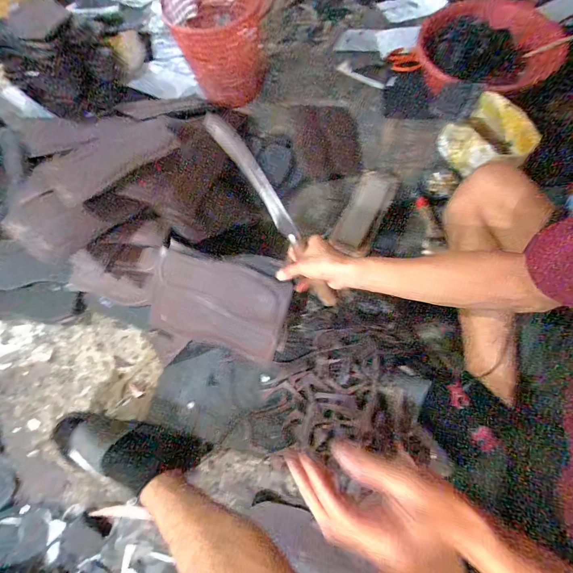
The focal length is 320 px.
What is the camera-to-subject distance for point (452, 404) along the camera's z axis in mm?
496

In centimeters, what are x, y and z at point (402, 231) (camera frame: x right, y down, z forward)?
(27.6, -13.2, 75.9)

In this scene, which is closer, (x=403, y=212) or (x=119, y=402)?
(x=119, y=402)

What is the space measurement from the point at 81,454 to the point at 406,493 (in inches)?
21.91

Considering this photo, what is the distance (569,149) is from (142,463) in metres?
1.028

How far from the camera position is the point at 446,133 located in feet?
2.373

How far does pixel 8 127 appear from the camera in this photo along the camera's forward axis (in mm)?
842

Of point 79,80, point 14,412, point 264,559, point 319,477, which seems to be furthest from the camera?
point 79,80

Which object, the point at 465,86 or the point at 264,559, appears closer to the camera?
the point at 264,559

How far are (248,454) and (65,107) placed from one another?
1027 millimetres

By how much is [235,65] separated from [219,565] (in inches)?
41.31

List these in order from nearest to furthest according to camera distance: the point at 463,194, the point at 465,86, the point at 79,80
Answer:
the point at 463,194 → the point at 465,86 → the point at 79,80

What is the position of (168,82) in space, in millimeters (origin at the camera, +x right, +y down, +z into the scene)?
(-379, -653, 1017)

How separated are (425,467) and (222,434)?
36.1cm

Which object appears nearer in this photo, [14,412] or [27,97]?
[14,412]

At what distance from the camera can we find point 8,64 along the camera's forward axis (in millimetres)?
799

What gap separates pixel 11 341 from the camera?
71.9cm

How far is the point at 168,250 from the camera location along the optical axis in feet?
1.988

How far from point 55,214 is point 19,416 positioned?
0.421 m

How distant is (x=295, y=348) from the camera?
66.3cm

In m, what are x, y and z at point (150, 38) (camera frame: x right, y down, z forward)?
(-0.463, -0.845, 1.084)

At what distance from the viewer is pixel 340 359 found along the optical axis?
635 millimetres

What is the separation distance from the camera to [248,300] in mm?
577
